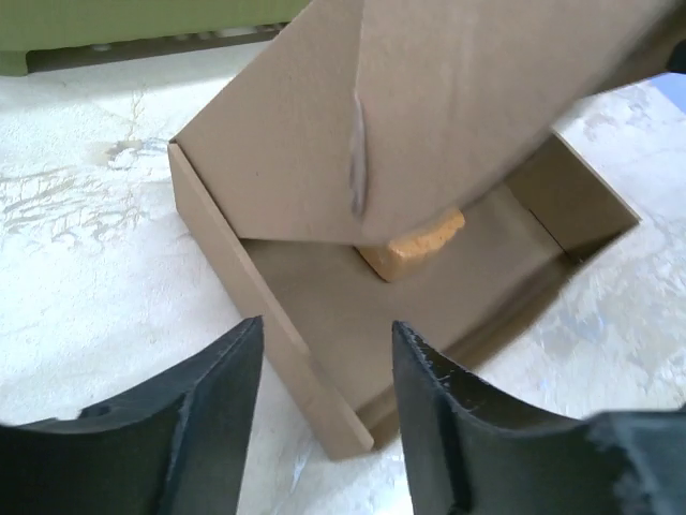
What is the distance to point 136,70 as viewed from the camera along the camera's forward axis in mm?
320

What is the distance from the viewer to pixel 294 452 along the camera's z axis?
0.720 feet

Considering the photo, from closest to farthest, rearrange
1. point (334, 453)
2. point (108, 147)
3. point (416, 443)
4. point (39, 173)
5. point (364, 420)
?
point (416, 443) → point (334, 453) → point (364, 420) → point (39, 173) → point (108, 147)

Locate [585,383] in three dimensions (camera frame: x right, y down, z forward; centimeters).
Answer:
(16.6, 8.6, 29.1)

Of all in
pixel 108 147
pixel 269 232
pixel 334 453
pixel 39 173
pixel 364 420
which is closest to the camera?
pixel 269 232

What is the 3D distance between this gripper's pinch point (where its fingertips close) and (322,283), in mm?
124

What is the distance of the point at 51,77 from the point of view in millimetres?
295

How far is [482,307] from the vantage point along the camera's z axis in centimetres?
29.7

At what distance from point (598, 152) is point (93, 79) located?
0.470 metres

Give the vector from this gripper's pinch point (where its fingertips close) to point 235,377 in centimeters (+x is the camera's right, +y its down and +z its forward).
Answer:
(-2.2, 0.6, -4.0)

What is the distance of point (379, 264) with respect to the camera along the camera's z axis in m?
0.276

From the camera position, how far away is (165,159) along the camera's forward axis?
28.7 cm

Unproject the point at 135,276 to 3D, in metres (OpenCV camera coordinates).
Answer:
(-0.125, 0.009, 0.242)

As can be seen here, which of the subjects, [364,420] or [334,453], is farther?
[364,420]

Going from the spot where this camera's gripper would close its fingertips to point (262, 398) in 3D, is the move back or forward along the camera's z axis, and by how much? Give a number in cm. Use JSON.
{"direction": "forward", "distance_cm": 8.0}

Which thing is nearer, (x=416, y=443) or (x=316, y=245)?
(x=416, y=443)

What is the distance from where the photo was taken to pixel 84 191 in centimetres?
25.9

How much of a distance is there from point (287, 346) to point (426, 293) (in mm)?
125

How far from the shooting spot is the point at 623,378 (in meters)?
0.302

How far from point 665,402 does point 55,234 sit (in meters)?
0.424

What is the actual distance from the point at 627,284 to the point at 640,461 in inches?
15.14

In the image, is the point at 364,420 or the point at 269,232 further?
the point at 364,420

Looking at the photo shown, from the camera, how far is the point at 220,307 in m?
0.247

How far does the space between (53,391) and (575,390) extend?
31.3cm

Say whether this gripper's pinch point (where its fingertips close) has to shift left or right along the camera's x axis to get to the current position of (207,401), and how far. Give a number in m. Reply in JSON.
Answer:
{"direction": "left", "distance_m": 0.021}

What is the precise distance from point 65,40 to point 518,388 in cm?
38.0

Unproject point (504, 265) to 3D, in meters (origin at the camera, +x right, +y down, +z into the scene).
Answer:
(0.119, 0.004, 0.322)
